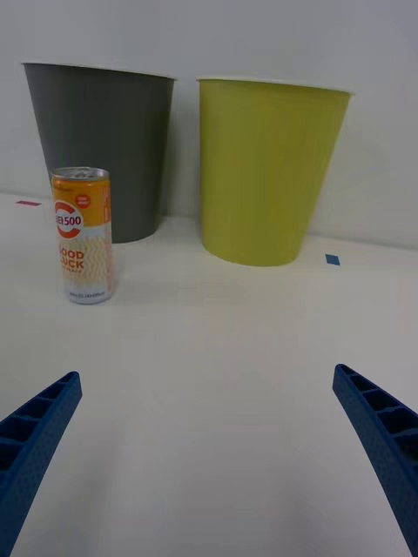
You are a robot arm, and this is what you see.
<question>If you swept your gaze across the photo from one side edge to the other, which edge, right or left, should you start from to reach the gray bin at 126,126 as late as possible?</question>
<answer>Right</answer>
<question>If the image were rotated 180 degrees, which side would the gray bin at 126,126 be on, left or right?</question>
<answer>Right</answer>
